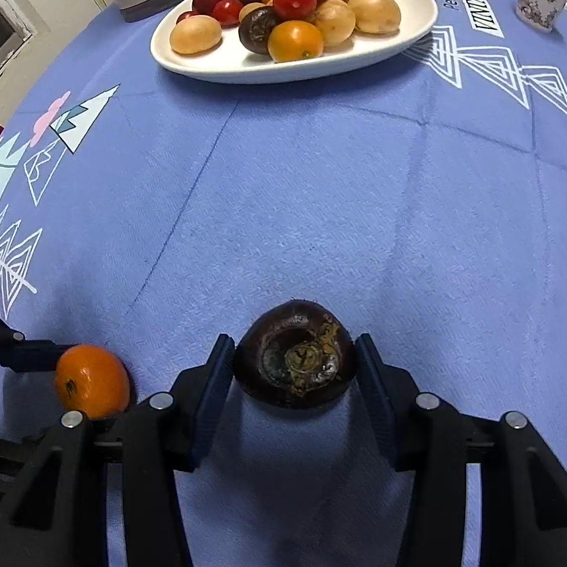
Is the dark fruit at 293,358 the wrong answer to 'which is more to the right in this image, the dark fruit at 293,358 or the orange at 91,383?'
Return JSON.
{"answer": "no"}
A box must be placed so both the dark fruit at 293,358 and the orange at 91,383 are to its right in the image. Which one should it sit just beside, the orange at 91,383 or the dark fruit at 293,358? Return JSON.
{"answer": "the orange"}
